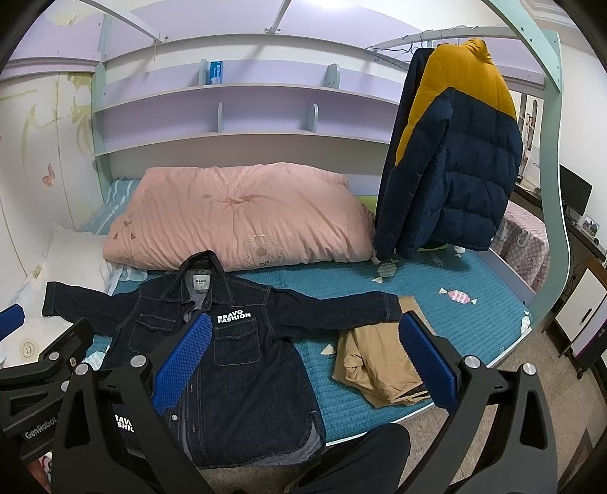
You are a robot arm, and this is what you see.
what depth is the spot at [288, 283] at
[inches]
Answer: about 29.0 in
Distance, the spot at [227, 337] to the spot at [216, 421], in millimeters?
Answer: about 221 mm
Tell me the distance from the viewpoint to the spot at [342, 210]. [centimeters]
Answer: about 77.3 cm
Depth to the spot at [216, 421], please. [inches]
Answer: about 14.6 in
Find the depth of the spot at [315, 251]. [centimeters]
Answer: about 74.3 cm
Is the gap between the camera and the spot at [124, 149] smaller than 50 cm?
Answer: no
